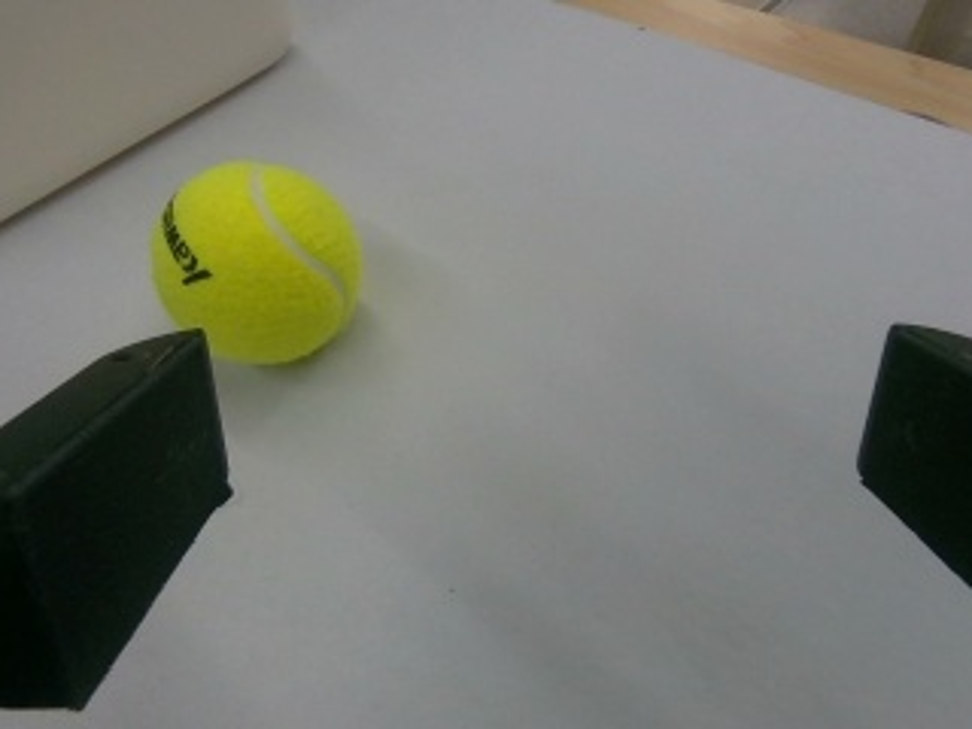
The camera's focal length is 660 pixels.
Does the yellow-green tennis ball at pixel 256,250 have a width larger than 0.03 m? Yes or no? Yes
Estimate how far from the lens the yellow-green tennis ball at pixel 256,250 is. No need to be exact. Looks like 19 cm.
